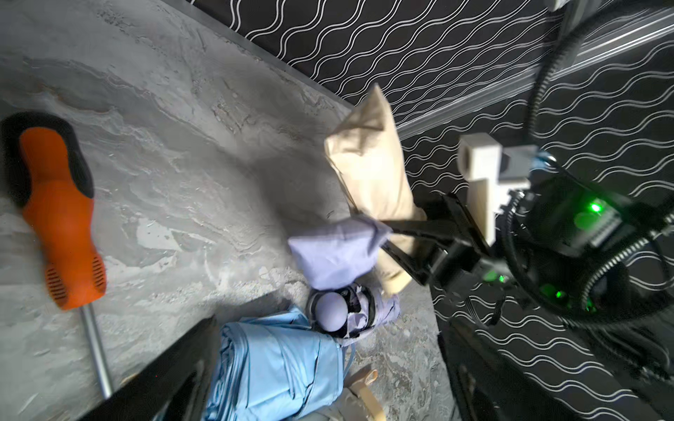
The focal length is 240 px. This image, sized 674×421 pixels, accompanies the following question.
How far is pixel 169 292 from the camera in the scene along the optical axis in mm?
188

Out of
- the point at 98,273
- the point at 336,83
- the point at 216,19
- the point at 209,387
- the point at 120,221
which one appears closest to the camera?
the point at 209,387

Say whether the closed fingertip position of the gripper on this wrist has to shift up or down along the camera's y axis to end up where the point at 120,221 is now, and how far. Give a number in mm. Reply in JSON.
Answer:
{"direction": "up", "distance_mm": 35}

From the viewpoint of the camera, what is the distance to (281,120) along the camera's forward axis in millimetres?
334

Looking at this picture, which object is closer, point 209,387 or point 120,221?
point 209,387

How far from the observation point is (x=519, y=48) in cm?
49.8

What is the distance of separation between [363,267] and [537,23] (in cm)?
56.1

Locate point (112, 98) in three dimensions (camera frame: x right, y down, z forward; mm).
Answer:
(-173, -75, 185)

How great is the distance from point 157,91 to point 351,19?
0.940 feet

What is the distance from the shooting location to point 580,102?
0.54 m

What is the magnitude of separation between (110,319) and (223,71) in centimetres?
24.6

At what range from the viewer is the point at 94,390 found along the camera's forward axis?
0.483ft

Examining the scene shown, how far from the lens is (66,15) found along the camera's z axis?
0.570 feet

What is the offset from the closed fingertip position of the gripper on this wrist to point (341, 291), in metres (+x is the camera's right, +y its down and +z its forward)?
(0.013, 0.067, 0.228)

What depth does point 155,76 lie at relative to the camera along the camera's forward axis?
0.702 feet

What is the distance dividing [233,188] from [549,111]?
73.6cm

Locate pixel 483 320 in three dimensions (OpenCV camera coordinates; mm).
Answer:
(405, 303, 629)

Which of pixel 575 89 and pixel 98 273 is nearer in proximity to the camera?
pixel 98 273

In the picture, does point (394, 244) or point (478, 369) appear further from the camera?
point (394, 244)

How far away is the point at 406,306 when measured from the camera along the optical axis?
53.2cm

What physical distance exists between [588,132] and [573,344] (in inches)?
17.48

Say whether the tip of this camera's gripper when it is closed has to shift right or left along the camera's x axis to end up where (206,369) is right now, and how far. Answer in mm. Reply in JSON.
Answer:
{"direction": "left", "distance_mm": 47}

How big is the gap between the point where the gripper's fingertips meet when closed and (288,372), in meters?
0.15

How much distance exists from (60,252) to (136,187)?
0.205 ft

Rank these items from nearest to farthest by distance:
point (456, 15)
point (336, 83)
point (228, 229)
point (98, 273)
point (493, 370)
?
1. point (493, 370)
2. point (98, 273)
3. point (228, 229)
4. point (456, 15)
5. point (336, 83)

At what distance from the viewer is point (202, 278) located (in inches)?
8.24

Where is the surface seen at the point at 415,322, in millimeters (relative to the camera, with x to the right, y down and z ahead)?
(196, 270, 553)
